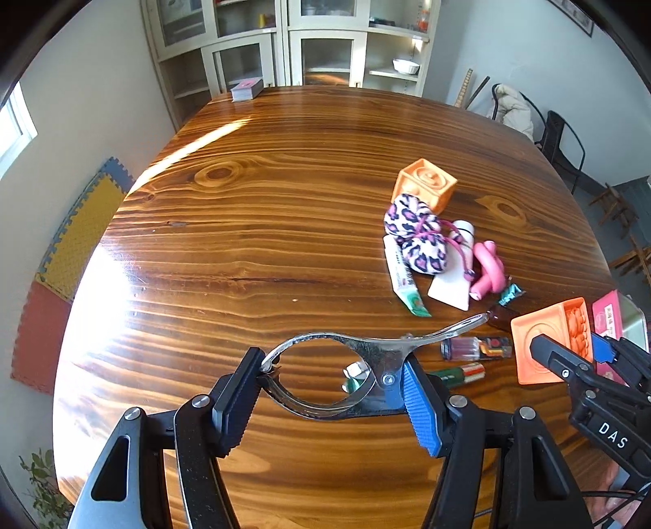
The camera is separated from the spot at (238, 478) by 156 mm.
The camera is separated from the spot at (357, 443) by 177 mm.
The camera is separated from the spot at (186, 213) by 287 mm.
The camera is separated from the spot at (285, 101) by 459 mm.
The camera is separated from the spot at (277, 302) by 233 mm.
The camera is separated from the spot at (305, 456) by 170 mm.
